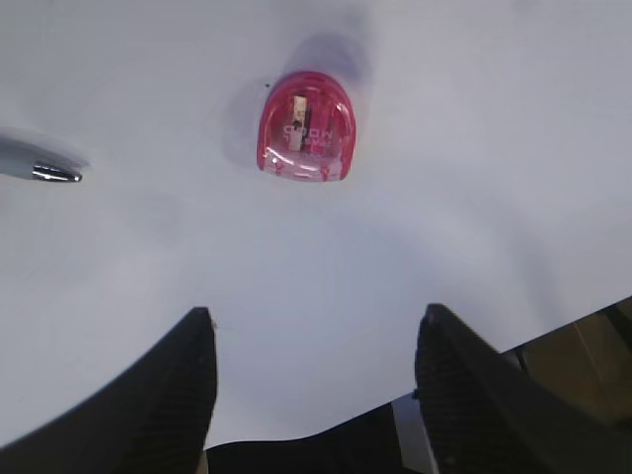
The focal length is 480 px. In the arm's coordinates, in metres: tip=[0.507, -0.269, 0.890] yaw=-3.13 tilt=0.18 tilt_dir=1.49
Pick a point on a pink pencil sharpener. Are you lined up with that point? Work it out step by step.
Pink pencil sharpener: pixel (308, 120)
Spot straight below the gripper: (312, 166)
Gap right in the image ≈ -0.002 m
Gap up in the image ≈ 0.018 m
Image right, in the arm's axes = (cos(yaw), sin(yaw)) = (cos(-3.13), sin(-3.13)) = (-1.000, -0.012)
Image up, in the arm's axes = (-sin(yaw), cos(yaw)) = (0.012, -1.000)
Move = gap right * image right + gap up * image up = -0.002 * (-1.000, -0.012) + 0.018 * (0.012, -1.000) = (0.002, -0.018) m
Goal = tip + move = (0.507, -0.269) + (0.002, -0.018) = (0.509, -0.287) m
Distance to move = sqrt(0.002^2 + (-0.018)^2) = 0.018 m
Lined up (within 0.02 m)? 0.018 < 0.02, so yes
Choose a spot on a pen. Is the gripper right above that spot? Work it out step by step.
Pen: pixel (23, 162)
Spot straight below the gripper: (312, 166)
Gap right in the image ≈ -0.113 m
Gap up in the image ≈ -0.003 m
Image right, in the arm's axes = (cos(yaw), sin(yaw)) = (cos(-3.13), sin(-3.13)) = (-1.000, -0.012)
Image up, in the arm's axes = (-sin(yaw), cos(yaw)) = (0.012, -1.000)
Move = gap right * image right + gap up * image up = -0.113 * (-1.000, -0.012) + (-0.003) * (0.012, -1.000) = (0.113, 0.004) m
Goal = tip + move = (0.507, -0.269) + (0.113, 0.004) = (0.620, -0.265) m
Distance to move = sqrt(0.113^2 + 0.004^2) = 0.113 m
Lined up (within 0.02 m)? 0.113 >= 0.02, so no
